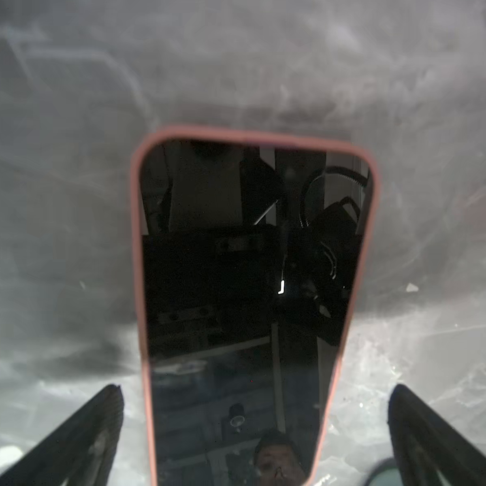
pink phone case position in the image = (135, 252)
